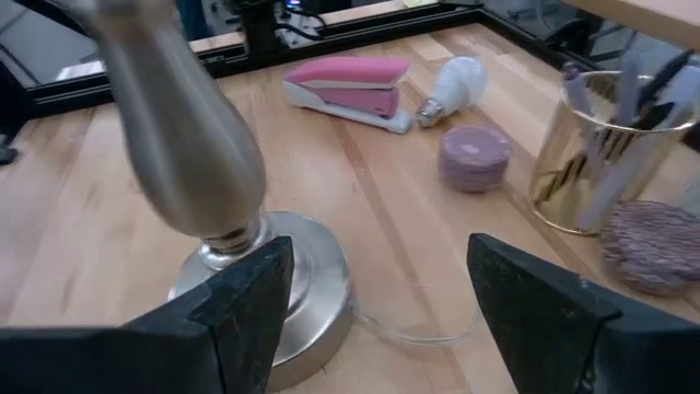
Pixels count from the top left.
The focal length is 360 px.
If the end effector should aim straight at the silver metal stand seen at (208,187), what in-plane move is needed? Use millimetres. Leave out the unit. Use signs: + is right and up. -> (-73, 3)
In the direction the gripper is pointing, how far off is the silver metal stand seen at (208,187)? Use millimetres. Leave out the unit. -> 51
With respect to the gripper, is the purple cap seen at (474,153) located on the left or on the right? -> right
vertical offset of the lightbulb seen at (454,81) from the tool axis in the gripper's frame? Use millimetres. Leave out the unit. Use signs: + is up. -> 34
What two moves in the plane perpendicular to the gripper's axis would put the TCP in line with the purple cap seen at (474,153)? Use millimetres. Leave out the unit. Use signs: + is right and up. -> (98, -20)
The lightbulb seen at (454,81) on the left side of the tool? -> nope
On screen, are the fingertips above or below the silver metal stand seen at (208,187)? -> below
